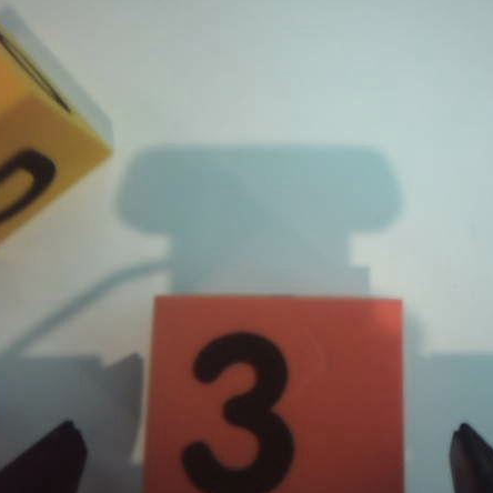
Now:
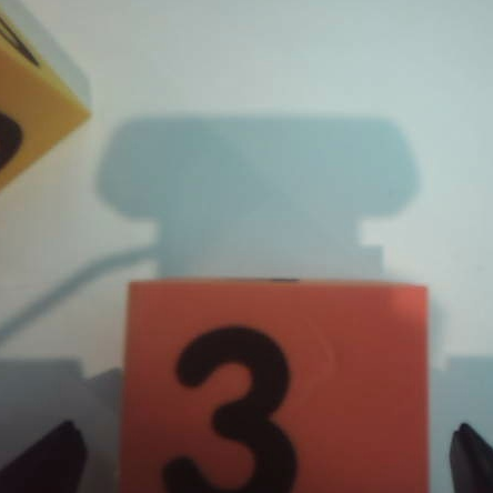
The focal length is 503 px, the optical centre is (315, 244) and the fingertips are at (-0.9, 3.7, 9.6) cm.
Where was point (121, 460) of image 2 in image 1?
[146, 443]
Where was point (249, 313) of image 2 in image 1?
[254, 322]
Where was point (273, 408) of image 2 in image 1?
[274, 401]
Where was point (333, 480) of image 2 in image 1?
[325, 461]
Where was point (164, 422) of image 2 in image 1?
[183, 412]
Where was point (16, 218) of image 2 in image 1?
[45, 241]
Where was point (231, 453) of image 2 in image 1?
[239, 438]
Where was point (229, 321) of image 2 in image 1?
[237, 328]
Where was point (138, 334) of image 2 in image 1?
[161, 339]
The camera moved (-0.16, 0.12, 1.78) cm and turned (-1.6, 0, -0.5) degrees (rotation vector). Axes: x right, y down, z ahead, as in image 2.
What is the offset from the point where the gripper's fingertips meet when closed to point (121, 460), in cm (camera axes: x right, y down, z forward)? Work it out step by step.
Same point in image 1: (146, 443)
Lens distortion: small
With the camera's turn undone = (146, 443) rotated by (1.6, 0, 0.5) degrees = (146, 425)
Disparity in y = 425 − 460 = -35 px
Pixels from centre = 425 − 244 = 181 px
Depth = (focal length × move down − pixels from centre × move ahead) ÷ disparity = (503 × 0.12 − 181 × 1.78) ÷ (-35) = (60.36 − 322.18) ÷ (-35) = -261.82 ÷ (-35) = 7.5 cm
Right of the camera = (x − centre x) × depth ÷ focal length = (121 − 315) × 7.5 ÷ 503 = -2.9 cm
Down from the camera = (y − centre y) × depth ÷ focal length = (460 − 244) × 7.5 ÷ 503 = 3.2 cm
From the fingertips = (right, down, depth) − fingertips = (-2.9, 3.2, 7.5) − (-0.9, 3.7, 9.6) = (-2.0, -0.5, -2.1) cm
Between the fingers? maybe
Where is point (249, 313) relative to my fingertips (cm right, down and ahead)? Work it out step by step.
Same point in image 1: (254, 322)
Lens distortion: small
With the camera's turn undone = (254, 322) rotated by (1.6, 0, 0.5) degrees = (254, 307)
Disparity in y = 307 − 313 = -6 px, too small to triangulate
Depth ≈ 8.3 cm
Right of the camera = (x − centre x) × depth ÷ focal length = (249 − 315) × 8.3 ÷ 503 = -1.1 cm
Down from the camera = (y − centre y) × depth ÷ focal length = (313 − 244) × 8.3 ÷ 503 = 1.1 cm
From the fingertips = (right, down, depth) − fingertips = (-1.1, 1.1, 8.3) − (-0.9, 3.7, 9.6) = (-0.2, -2.6, -1.3) cm
Between the fingers? no
